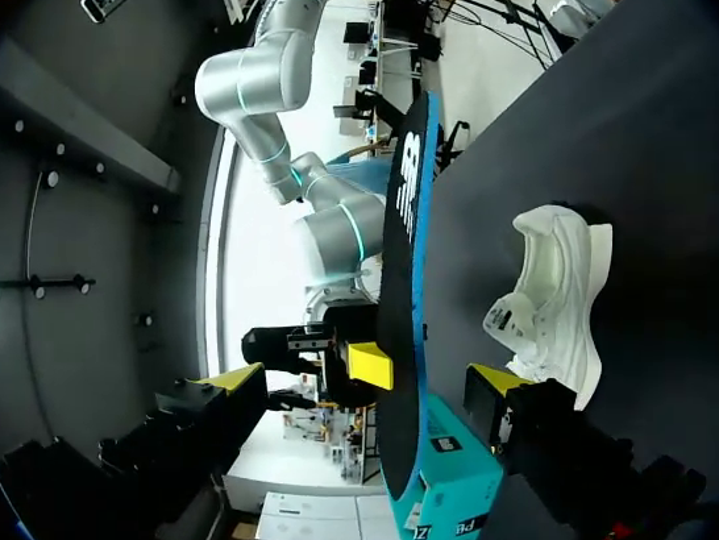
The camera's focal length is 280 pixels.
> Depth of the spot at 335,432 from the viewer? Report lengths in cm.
321.7
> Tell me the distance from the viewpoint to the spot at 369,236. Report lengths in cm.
42.2
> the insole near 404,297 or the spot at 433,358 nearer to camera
insole near 404,297
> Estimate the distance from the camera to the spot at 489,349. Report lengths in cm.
50.0
